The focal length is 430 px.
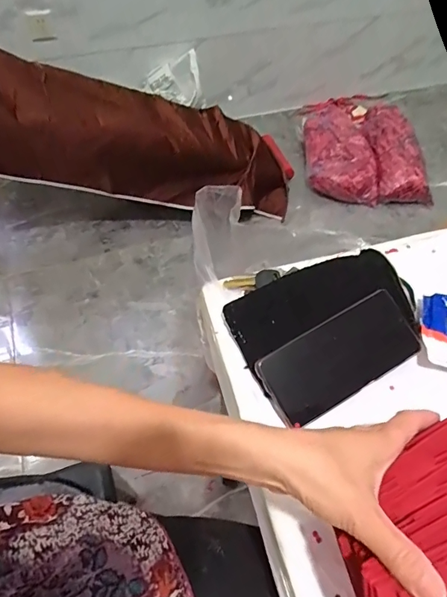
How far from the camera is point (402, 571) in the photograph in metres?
0.242

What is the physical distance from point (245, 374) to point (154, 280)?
3.432 feet

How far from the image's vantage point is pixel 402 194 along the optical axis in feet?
5.356

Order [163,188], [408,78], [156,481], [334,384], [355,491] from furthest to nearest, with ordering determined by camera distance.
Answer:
1. [408,78]
2. [163,188]
3. [156,481]
4. [334,384]
5. [355,491]

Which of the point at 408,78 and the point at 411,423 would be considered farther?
the point at 408,78

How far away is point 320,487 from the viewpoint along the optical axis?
25.5 cm

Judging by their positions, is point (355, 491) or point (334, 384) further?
point (334, 384)

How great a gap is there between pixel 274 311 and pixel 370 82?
1847 mm

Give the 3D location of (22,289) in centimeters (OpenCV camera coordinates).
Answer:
(-71.7, -3.3, 151.9)

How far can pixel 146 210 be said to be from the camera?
68.97 inches

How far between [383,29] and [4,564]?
6.923 ft

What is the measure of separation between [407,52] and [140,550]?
6.900 feet

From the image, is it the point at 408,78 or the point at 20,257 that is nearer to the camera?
the point at 20,257

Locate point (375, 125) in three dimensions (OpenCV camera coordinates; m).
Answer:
(0.621, -0.707, 1.737)

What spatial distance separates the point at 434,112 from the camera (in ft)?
6.387

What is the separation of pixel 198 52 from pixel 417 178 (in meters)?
0.933

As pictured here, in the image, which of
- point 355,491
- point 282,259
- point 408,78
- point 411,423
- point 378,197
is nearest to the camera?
point 355,491

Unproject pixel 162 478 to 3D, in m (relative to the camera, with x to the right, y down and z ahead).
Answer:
(-0.168, 0.500, 1.182)

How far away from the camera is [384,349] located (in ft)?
1.443

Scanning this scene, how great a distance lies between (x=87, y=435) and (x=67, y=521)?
247mm

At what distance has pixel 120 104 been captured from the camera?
1298 mm

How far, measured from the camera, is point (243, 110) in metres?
1.854

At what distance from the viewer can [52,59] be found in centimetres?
158.6
